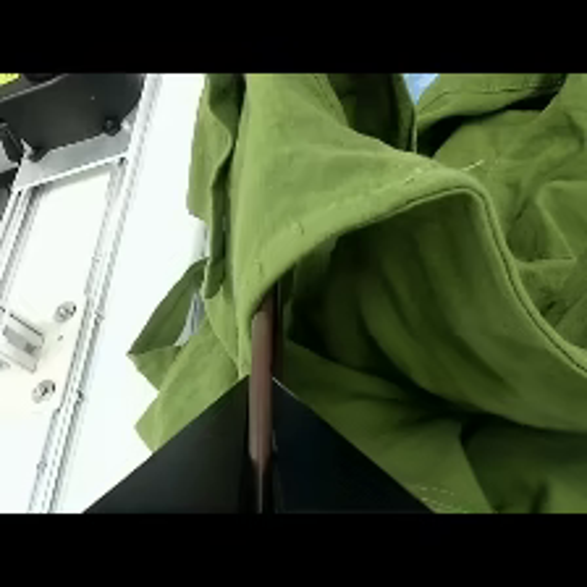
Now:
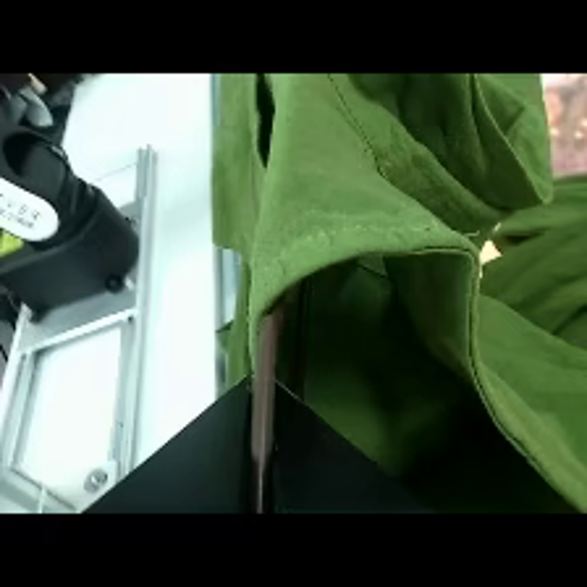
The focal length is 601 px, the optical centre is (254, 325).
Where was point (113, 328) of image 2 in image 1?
[106, 169]
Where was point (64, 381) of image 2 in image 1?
[54, 219]
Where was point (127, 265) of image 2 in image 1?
[125, 107]
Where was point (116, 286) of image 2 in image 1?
[113, 129]
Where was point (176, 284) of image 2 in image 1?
[172, 129]
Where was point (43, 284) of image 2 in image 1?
[40, 118]
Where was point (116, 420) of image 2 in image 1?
[94, 257]
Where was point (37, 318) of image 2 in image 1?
[36, 156]
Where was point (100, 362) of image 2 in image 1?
[89, 203]
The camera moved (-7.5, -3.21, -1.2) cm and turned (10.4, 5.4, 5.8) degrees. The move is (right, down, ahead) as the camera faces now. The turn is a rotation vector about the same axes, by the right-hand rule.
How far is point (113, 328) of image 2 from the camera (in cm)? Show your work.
In image 1: (106, 169)
Lens distortion: small
With the camera's turn undone = (106, 169) rotated by (-10.4, -5.4, -5.8) degrees = (40, 297)
Disparity in x = 40 − 113 = -73 px
Pixels from centre = 40 − 254 = -214 px
Depth = (focal length × move right − pixels from centre × move ahead) / disparity = (601 × (-7.5) − (-214) × (-1.2)) / (-73) = (-4507.5 − 256.8) / (-73) = -4764.3 / (-73) = 65.3 cm
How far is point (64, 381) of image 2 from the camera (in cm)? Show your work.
In image 1: (54, 219)
Lens distortion: small
With the camera's turn undone = (54, 219) rotated by (-10.4, -5.4, -5.8) degrees = (-13, 351)
Disparity in x = -13 − 64 = -77 px
Pixels from centre = -13 − 254 = -267 px
Depth = (focal length × move right − pixels from centre × move ahead) / disparity = (601 × (-7.5) − (-267) × (-1.2)) / (-77) = (-4507.5 − 320.4) / (-77) = -4827.9 / (-77) = 62.7 cm
